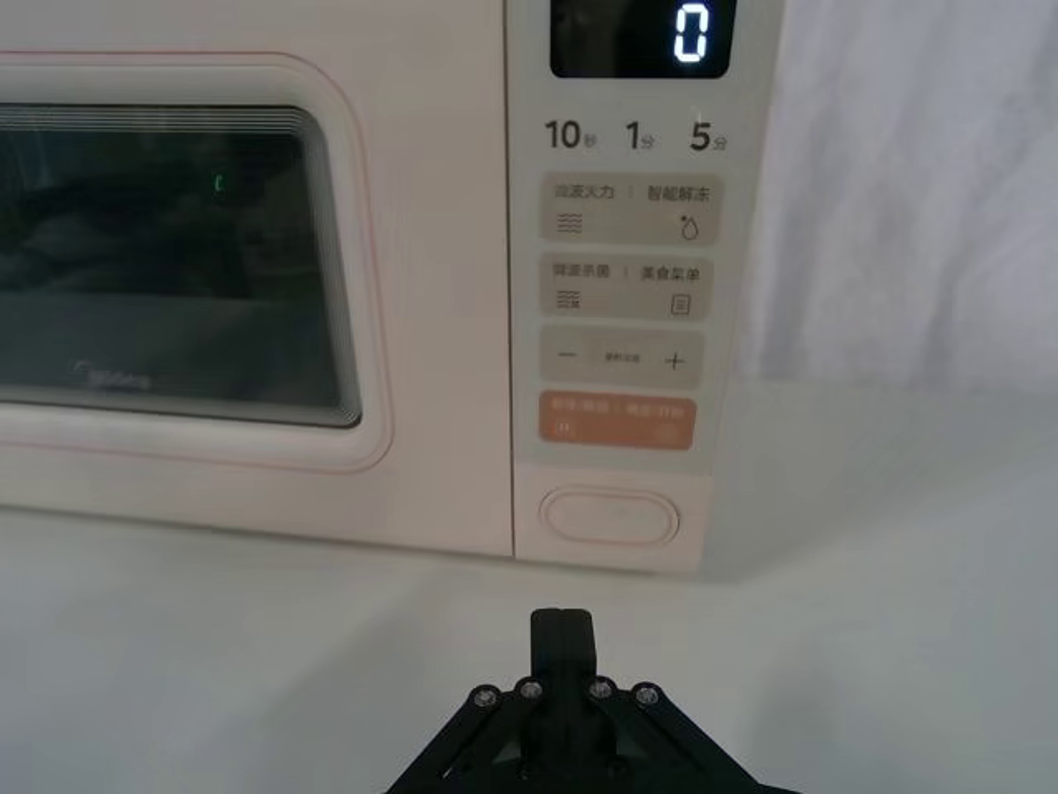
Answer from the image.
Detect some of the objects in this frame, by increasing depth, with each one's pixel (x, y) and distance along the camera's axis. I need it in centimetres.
pink microwave oven: [450, 275]; 22.9 cm
white curtain: [908, 227]; 48.0 cm

